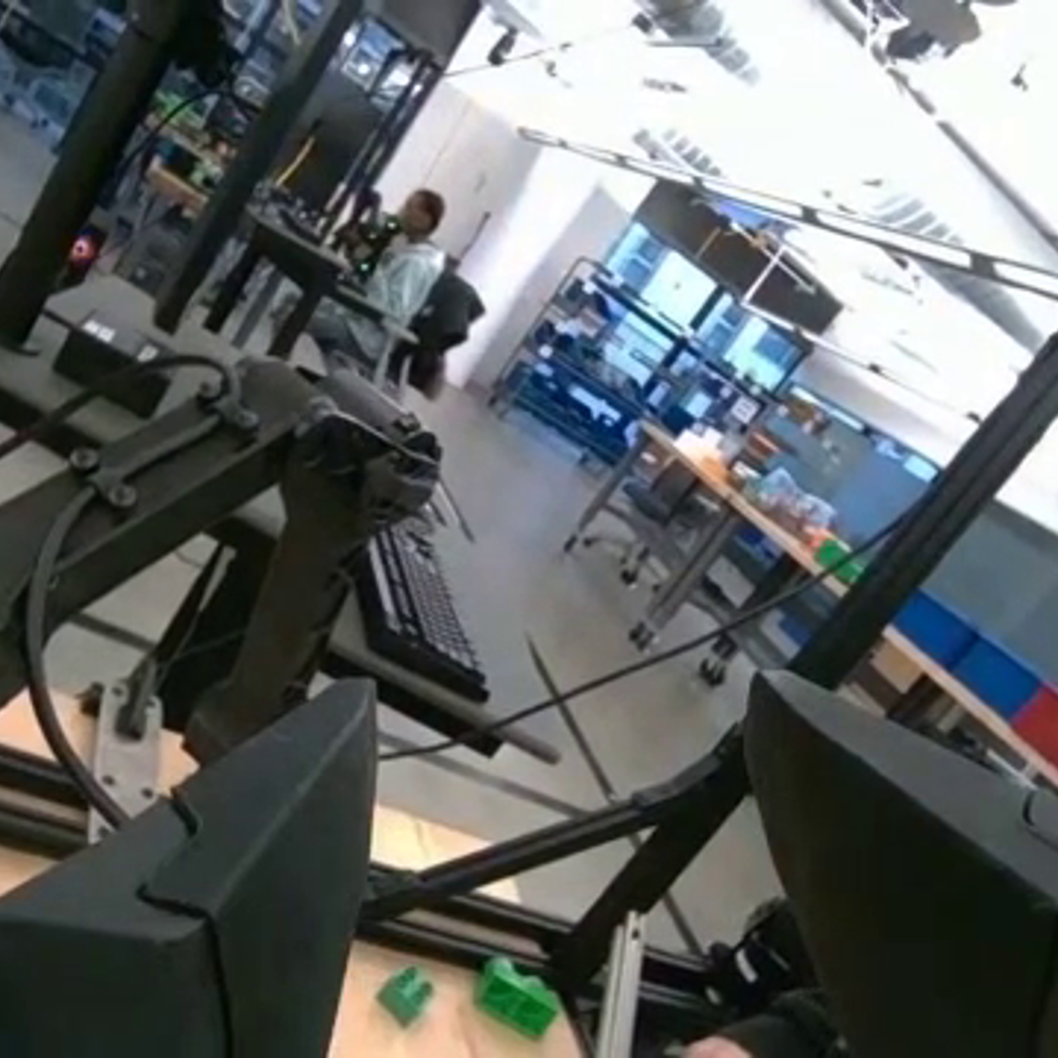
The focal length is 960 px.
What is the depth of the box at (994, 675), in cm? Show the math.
Actual size: about 27.5 cm
Edges: (965, 651), (1028, 703)
Size in pixels = sqrt((1028 - 965)^2 + (703 - 651)^2) = 82 px
Depth = focal length * actual size / size in pixels = 960 * 27.5 / 82 = 322.0 cm
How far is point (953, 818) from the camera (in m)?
0.07
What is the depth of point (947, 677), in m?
3.45
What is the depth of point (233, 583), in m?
1.02
